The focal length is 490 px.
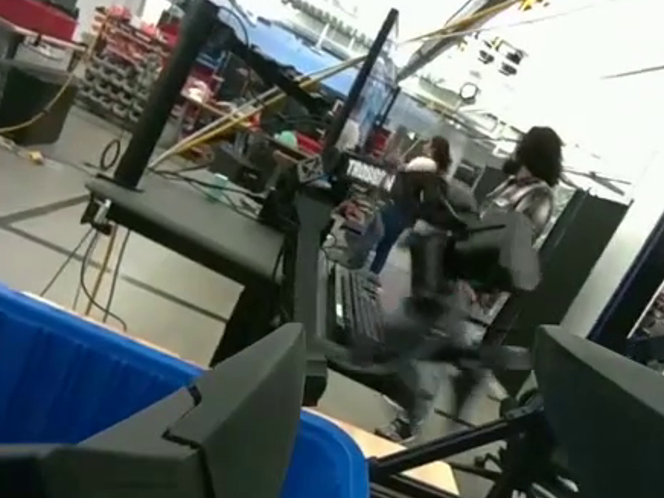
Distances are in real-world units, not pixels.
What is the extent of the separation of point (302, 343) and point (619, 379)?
0.190ft

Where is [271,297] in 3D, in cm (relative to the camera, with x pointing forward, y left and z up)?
(84.3, 9.9, -8.2)

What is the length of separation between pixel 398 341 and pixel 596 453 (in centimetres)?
41.1

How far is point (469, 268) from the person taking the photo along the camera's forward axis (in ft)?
1.579

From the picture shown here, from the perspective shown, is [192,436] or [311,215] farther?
[311,215]

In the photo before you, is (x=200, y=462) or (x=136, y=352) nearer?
(x=200, y=462)

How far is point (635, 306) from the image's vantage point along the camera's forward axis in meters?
0.502

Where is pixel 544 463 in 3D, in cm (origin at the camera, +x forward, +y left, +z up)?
(64.8, -29.2, -29.5)

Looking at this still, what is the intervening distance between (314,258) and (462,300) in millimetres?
271

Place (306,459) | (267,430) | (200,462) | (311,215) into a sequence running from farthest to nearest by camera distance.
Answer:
(311,215) > (306,459) > (267,430) > (200,462)

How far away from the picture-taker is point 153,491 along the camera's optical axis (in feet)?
0.161

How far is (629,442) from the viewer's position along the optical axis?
0.224 feet

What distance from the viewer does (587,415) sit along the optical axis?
0.080 metres

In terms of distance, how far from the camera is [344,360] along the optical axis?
1.808 ft

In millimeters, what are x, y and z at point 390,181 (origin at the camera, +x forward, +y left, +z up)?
(596, -72, 81)

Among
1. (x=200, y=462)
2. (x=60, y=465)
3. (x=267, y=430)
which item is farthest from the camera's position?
(x=267, y=430)

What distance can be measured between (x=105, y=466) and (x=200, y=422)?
0.89 inches

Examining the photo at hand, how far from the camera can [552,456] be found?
2.114 feet

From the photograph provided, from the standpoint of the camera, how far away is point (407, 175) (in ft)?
1.822

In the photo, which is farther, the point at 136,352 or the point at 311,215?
the point at 311,215

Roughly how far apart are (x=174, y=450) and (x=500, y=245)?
44.5 centimetres

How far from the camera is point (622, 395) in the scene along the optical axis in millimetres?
70

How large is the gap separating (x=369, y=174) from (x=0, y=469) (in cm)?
60.8
